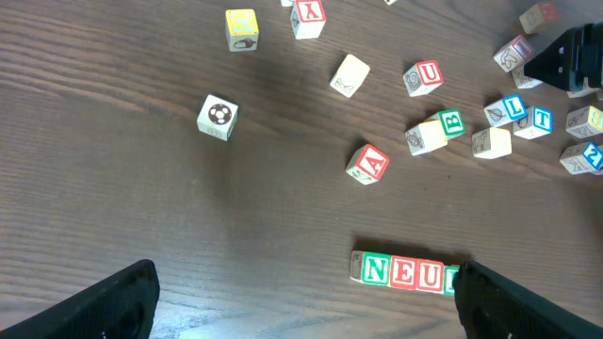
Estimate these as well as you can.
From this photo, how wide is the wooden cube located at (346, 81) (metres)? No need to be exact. 0.03
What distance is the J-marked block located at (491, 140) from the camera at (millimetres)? 360
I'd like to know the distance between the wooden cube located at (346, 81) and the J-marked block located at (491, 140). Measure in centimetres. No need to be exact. 19
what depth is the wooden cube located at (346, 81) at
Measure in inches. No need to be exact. 13
